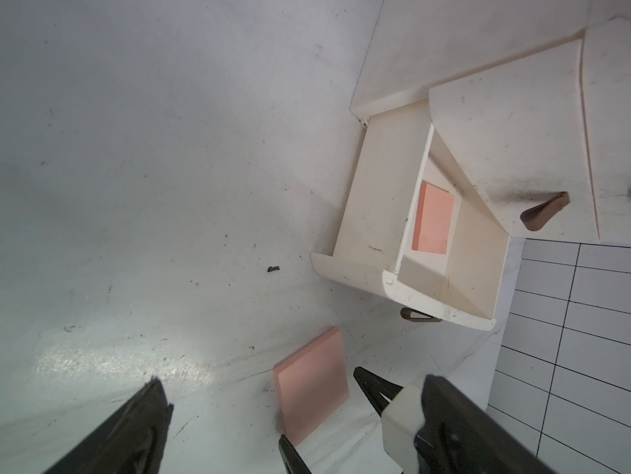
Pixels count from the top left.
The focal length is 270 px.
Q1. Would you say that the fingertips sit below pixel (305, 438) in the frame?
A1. no

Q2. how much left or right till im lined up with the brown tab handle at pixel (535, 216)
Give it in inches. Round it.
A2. right 8 in

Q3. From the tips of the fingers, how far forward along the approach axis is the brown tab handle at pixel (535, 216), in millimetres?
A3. 145 mm

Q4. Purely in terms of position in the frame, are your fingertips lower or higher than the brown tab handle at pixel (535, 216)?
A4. lower

